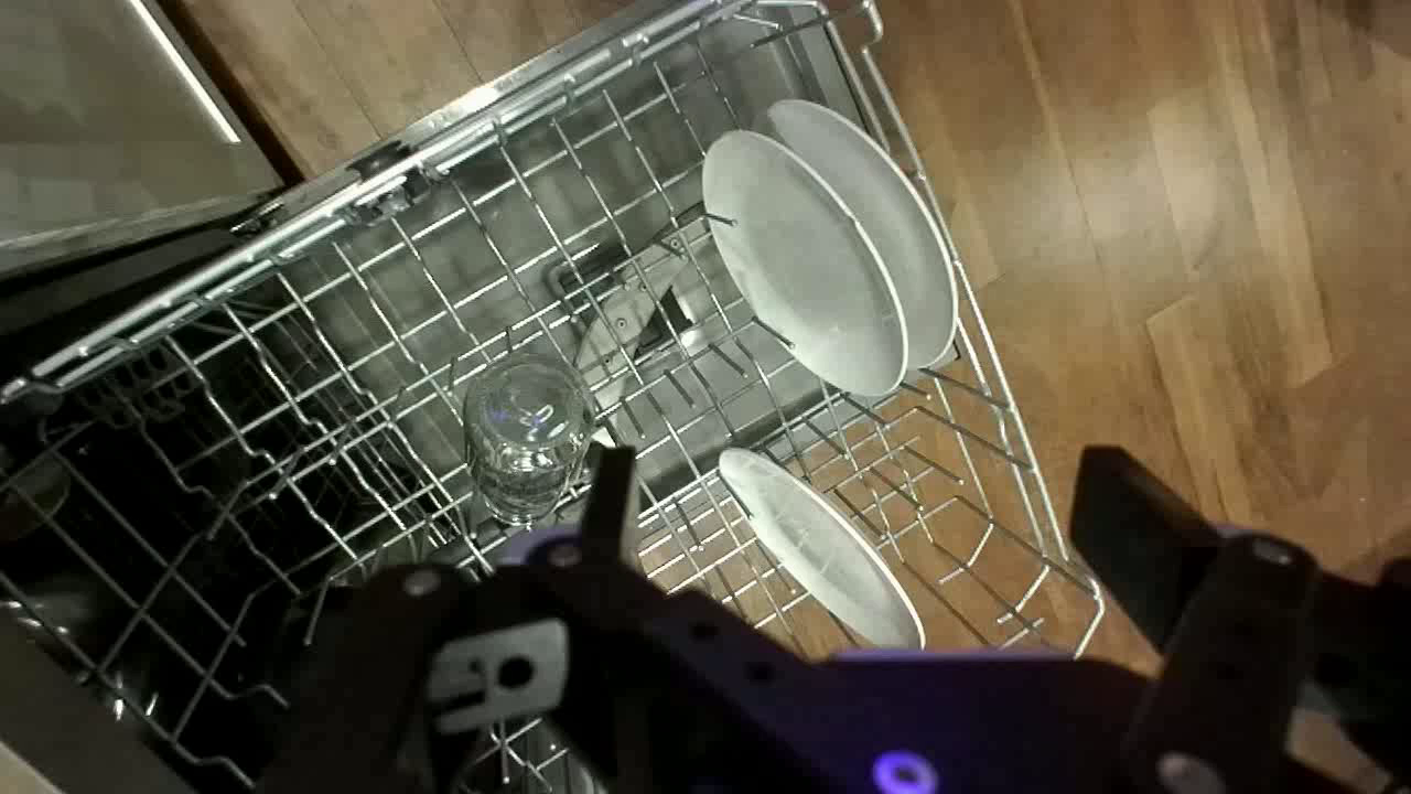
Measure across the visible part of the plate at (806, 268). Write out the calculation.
Actual size: about 19.8 cm
Edge pixels: (714, 142), (895, 387)
Size in the image = sqrt((895 - 714)^2 + (387 - 142)^2) = 305 px
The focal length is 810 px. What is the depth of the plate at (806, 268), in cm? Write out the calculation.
Distance = focal length * actual size / size in the image = 810 * 19.8 / 305 = 52.6 cm
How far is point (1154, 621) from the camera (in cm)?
13.3
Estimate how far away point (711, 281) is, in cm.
64.8
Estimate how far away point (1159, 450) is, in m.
1.481
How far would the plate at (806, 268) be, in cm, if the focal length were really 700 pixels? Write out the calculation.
Distance = focal length * actual size / size in the image = 700 * 19.8 / 305 = 45.4 cm
